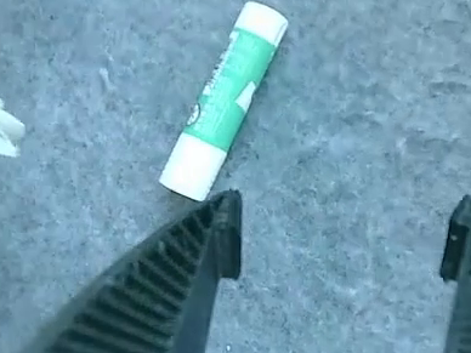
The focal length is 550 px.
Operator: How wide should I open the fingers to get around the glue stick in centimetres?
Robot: 1.9
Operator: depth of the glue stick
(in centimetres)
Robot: 21.4
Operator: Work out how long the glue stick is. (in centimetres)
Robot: 8.1
